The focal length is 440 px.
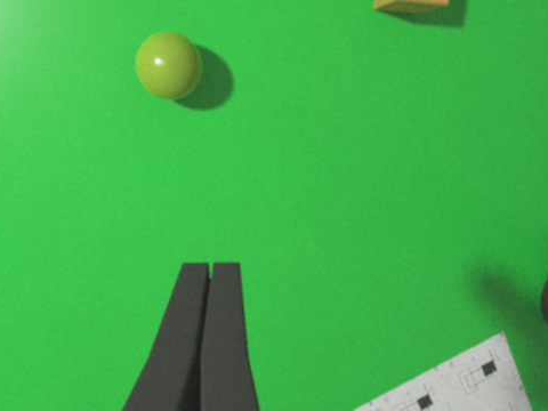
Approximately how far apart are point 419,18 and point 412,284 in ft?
0.70

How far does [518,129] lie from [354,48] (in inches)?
6.11

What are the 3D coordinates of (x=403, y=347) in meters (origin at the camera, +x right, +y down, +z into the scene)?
(0.116, 0.128, 0.408)

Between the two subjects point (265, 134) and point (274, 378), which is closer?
point (265, 134)

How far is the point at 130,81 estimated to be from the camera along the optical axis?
30.2 centimetres

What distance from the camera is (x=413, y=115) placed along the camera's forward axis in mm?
352

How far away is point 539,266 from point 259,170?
271mm

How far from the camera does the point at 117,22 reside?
11.45 inches

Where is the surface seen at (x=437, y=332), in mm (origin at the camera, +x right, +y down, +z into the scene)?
(147, 115, 411)

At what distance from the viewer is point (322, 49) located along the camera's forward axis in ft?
1.06

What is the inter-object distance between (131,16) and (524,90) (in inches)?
11.97

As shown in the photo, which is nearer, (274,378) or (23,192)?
(23,192)

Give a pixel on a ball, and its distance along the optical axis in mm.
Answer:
(169, 65), 265 mm

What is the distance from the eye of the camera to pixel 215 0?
0.986 feet

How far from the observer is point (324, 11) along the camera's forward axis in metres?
0.32

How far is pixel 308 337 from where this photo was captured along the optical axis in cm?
38.5

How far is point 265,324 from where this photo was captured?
1.226 ft
